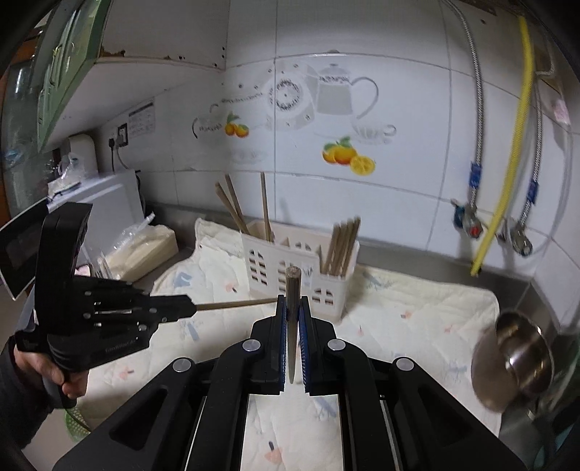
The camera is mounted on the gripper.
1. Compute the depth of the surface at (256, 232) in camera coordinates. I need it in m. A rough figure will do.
From where the picture was taken, the surface at (256, 232) is about 0.39 m away.
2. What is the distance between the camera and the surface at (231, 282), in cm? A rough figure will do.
From where the picture was taken, the surface at (231, 282) is about 45 cm away.
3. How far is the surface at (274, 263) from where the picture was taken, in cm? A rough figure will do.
Seen from the camera, the surface at (274, 263) lies at a depth of 34 cm.
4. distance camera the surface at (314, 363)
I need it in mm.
The distance between the lens and the surface at (314, 363) is 72 mm.
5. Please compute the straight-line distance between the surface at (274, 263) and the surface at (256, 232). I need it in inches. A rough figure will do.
The distance from the surface at (274, 263) to the surface at (256, 232) is 3 in.
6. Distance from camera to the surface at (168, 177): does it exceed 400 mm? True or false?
True
